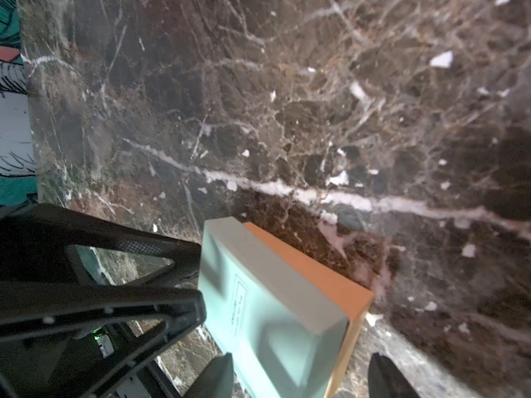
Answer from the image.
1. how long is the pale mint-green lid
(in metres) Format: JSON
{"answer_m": 0.09}
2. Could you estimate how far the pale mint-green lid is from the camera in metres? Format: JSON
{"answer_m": 0.10}
